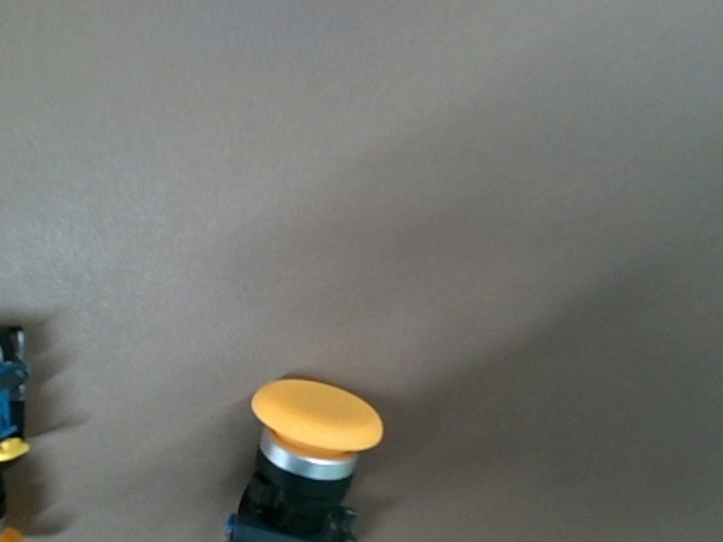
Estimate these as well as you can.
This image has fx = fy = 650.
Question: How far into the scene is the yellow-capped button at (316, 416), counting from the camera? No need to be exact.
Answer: 183 millimeters, roughly.

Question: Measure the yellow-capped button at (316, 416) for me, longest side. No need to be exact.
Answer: 38 millimeters or so.

